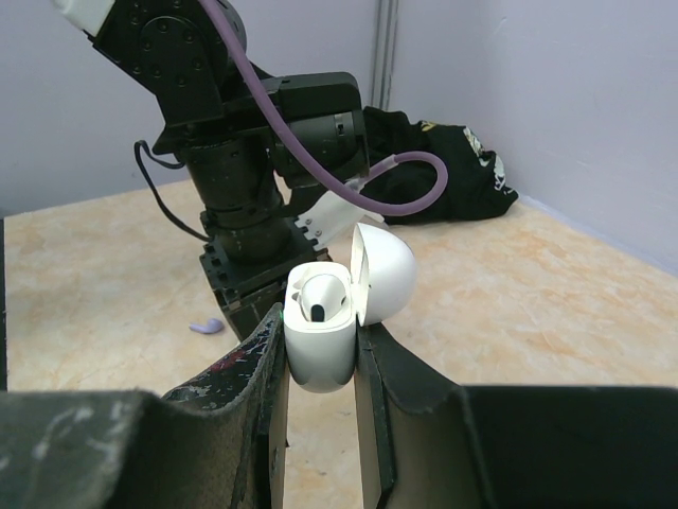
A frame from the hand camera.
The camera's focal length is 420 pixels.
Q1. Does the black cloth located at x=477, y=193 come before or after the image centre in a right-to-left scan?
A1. before

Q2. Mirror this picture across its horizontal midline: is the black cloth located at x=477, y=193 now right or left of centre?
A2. right

